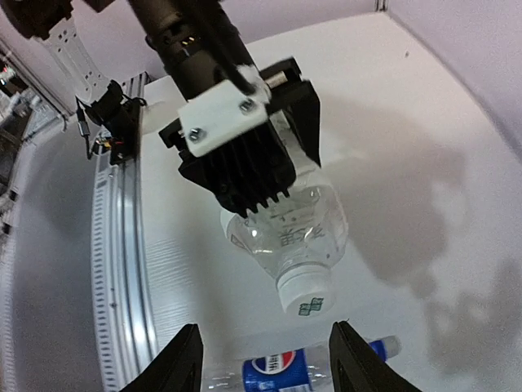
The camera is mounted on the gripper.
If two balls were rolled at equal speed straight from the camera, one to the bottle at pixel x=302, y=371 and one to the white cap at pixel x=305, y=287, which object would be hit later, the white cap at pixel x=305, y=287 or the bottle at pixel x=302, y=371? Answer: the bottle
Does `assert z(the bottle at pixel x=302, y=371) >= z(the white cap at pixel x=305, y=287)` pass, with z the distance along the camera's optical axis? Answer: yes
